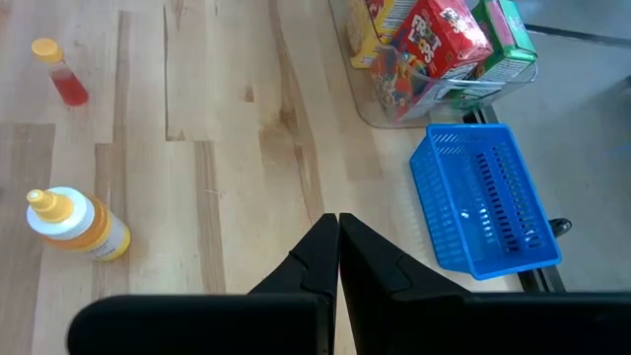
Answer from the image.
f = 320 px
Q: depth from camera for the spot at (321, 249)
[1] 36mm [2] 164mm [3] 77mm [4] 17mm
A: 3
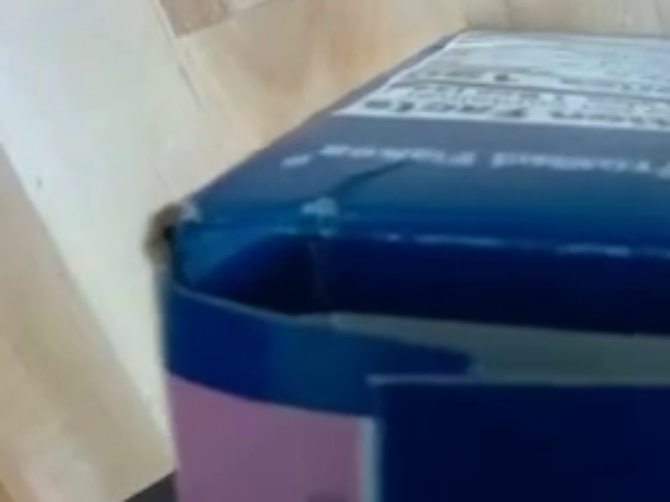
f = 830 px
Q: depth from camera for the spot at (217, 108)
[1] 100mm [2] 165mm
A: 2
